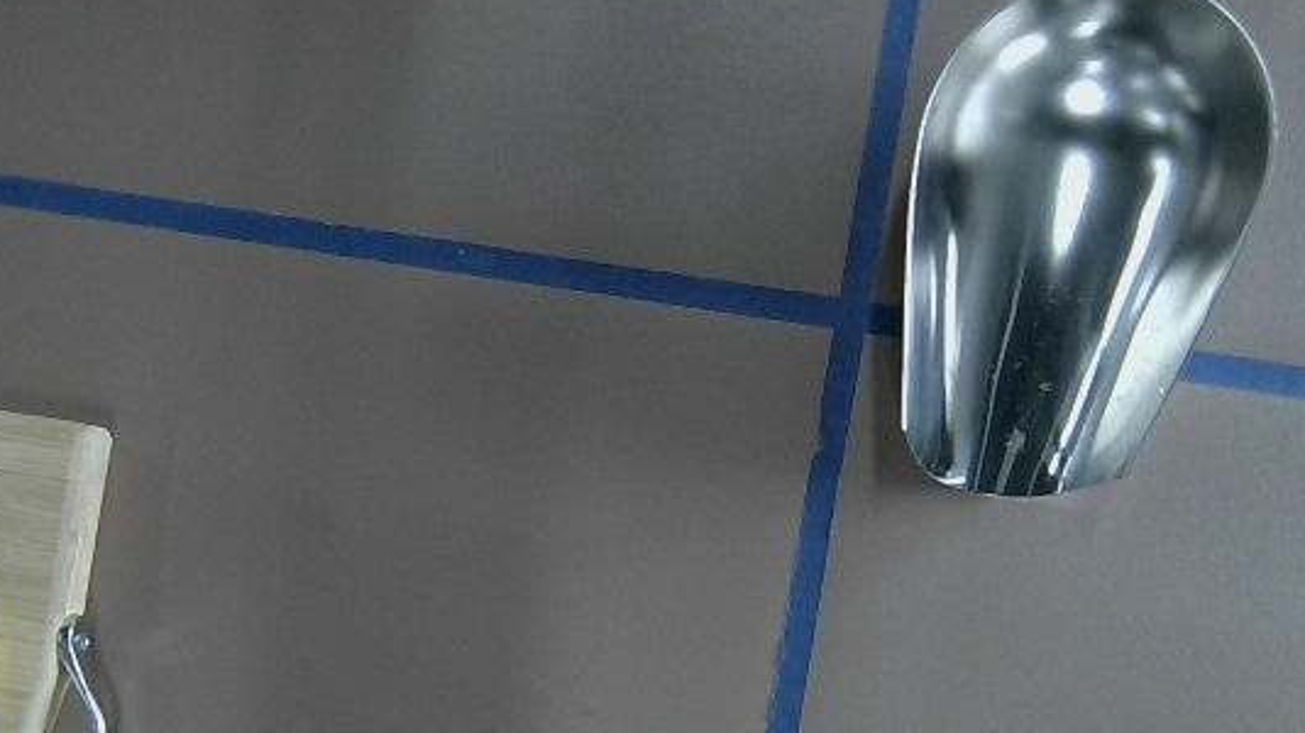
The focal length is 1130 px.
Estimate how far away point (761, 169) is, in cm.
35.4
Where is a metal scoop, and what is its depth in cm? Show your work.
Position in the image: (1098, 128)
Endpoints: (917, 150), (1222, 275)
Span in pixels = √((1222 − 917)² + (275 − 150)²) = 330 px
True span ≈ 9.4 cm
Distance = focal length × true span ÷ span in pixels = 1130 × 9.4 ÷ 330 = 32.2 cm
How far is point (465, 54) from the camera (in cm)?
35.9
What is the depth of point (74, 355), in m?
0.365
